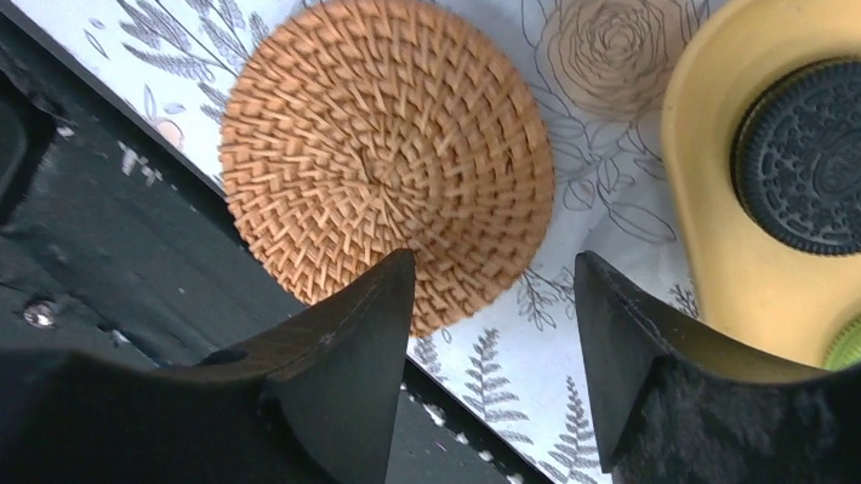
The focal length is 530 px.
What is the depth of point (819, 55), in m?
0.126
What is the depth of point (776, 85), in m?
0.124
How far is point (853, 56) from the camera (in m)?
0.125
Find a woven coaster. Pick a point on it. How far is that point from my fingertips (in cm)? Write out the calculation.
Where the fingertips would meet: pixel (493, 263), depth ≈ 14.9 cm
Woven coaster: pixel (386, 151), depth ≈ 14.5 cm
Ahead = object depth - fingertip depth = 14.5 - 14.9 = -0.4 cm
Right of the fingertips ≈ -3.0 cm
Down from the fingertips ≈ -3.2 cm
Straight-line distance = √(ahead² + right² + down²) = √((-0.4)² + (-3.0)² + (-3.2)²) = 4.4 cm
